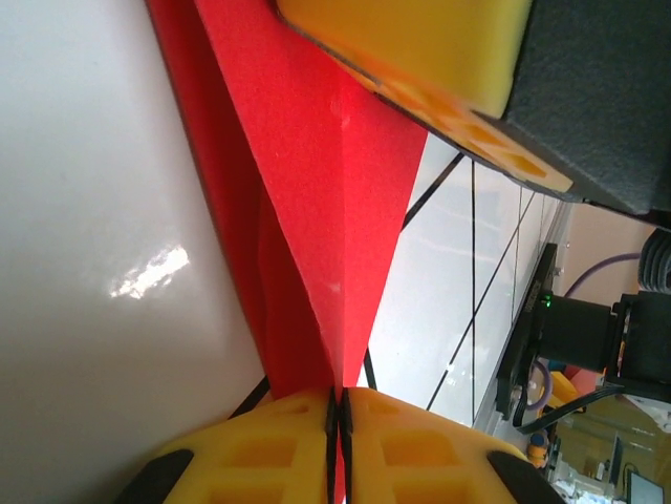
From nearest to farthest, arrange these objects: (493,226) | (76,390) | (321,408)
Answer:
(76,390) → (321,408) → (493,226)

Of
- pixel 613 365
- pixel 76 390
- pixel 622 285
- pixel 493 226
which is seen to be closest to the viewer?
pixel 76 390

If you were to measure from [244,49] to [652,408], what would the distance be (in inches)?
15.71

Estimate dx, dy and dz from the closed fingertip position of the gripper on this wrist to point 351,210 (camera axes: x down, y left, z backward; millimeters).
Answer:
(-45, -3, -6)

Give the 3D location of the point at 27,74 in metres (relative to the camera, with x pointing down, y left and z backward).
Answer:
(-0.019, 0.033, -0.044)

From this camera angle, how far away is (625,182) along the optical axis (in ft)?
0.207

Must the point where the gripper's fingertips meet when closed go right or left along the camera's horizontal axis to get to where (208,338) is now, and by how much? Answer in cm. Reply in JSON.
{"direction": "left", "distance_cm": 2.3}

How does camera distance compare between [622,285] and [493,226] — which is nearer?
[493,226]

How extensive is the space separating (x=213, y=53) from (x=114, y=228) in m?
0.029

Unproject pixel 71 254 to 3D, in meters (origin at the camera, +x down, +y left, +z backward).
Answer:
(0.000, 0.033, -0.051)

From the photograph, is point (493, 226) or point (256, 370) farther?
point (493, 226)

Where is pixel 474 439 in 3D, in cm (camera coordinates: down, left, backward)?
(3.0, -2.3, -6.7)

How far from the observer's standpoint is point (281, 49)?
69 mm

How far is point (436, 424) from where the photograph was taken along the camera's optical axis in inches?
2.83

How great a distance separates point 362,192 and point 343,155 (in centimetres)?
1.2

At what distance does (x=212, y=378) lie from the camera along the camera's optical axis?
75 mm

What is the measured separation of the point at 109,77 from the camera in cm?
5.1

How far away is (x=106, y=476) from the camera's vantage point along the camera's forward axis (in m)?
0.061

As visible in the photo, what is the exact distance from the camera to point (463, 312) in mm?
211

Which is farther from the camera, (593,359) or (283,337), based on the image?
(593,359)

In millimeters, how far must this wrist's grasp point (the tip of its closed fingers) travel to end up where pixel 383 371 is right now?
47

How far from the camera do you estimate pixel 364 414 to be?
7.6 centimetres

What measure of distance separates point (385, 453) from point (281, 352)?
0.030 m

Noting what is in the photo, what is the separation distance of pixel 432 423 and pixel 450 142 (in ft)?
0.205

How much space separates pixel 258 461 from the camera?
0.066 m

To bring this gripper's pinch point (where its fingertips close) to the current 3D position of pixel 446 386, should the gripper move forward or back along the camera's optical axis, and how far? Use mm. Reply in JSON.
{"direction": "forward", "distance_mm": 114}
